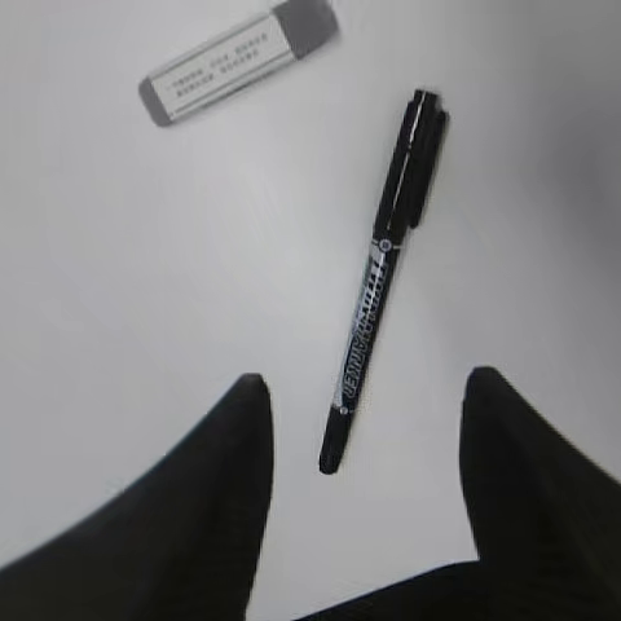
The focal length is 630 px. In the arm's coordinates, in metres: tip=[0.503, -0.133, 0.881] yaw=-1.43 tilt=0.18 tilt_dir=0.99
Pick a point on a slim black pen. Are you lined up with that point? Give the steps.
Slim black pen: pixel (375, 277)
Where the gripper would land: (402, 269)
Offset right in the image: about -0.008 m
Offset up in the image: about -0.001 m
Image right, in the arm's axes = (cos(yaw), sin(yaw)) = (cos(-1.43), sin(-1.43)) = (0.140, -0.990)
Image up, in the arm's axes = (-sin(yaw), cos(yaw)) = (0.990, 0.140)
Move = offset right * image right + offset up * image up = -0.008 * (0.140, -0.990) + (-0.001) * (0.990, 0.140) = (-0.002, 0.008) m
Goal = tip + move = (0.503, -0.133) + (-0.002, 0.008) = (0.501, -0.125) m
Distance to move = sqrt((-0.002)^2 + 0.008^2) = 0.008 m
Lined up (within 0.02 m)? 0.008 < 0.02, so yes
